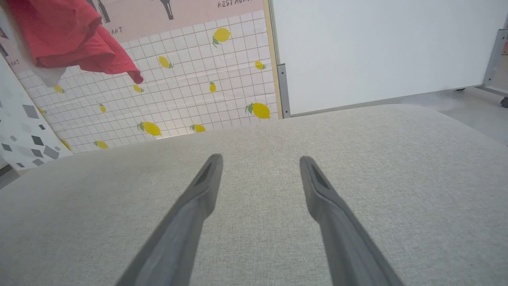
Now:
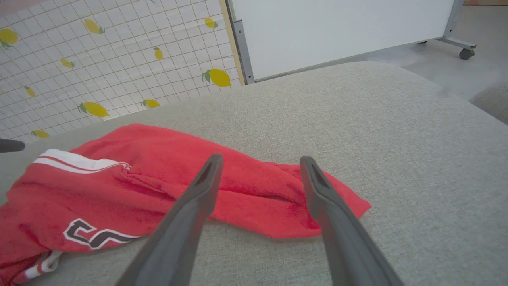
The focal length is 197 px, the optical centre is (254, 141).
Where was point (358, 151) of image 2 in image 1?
[399, 177]
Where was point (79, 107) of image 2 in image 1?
[138, 125]
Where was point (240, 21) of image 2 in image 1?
[283, 64]
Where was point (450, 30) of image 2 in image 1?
[489, 79]
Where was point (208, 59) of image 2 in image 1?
[253, 94]
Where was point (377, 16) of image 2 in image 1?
[413, 64]
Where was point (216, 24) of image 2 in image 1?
[264, 66]
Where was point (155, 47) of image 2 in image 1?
[211, 81]
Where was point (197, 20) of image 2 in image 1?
[248, 63]
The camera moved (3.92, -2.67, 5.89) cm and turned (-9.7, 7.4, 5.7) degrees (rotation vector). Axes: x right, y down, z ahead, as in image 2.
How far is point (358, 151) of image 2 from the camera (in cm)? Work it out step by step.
In image 1: (399, 177)
Lens distortion: small
Corrected for the turn = (399, 177) rotated by (9.7, -7.4, -5.7) degrees = (363, 130)
Shift in y = 130 - 151 = -21 px
Pixels from centre = 130 - 141 = -11 px
Depth = (focal length · move down - pixels from centre · move ahead) / shift = (197 · (-2.67) - (-11) · 5.89) / (-21) = (-525.99 - (-64.79)) / (-21) = -461.2 / (-21) = 22.0 cm
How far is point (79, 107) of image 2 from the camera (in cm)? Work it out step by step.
In image 1: (138, 125)
Lens distortion: too large to triangulate
Depth ≈ 84.9 cm
